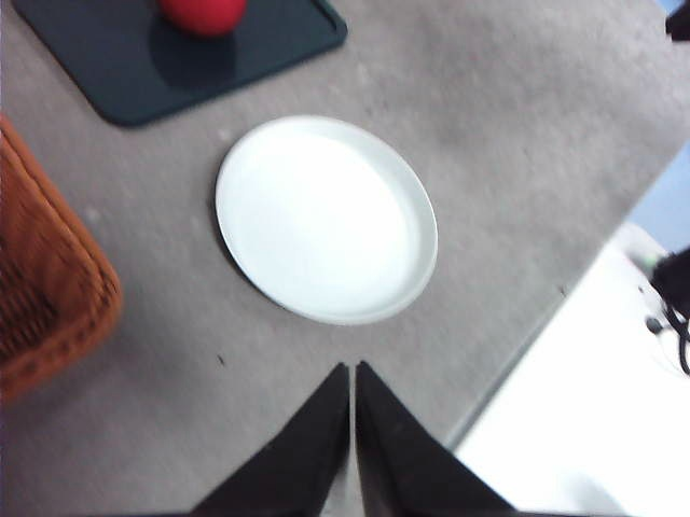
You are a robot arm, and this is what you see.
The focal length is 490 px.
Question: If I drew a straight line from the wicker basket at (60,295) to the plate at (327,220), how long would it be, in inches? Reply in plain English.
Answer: The distance from the wicker basket at (60,295) to the plate at (327,220) is 7.9 in.

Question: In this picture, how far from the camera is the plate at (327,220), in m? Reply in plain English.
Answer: Relative to the camera, the plate at (327,220) sits at a depth of 0.413 m.

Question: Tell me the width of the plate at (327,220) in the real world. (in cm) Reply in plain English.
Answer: From the image, the width of the plate at (327,220) is estimated at 19.4 cm.

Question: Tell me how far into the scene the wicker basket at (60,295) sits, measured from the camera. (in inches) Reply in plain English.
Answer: The wicker basket at (60,295) has a depth from the camera of 11.7 in.

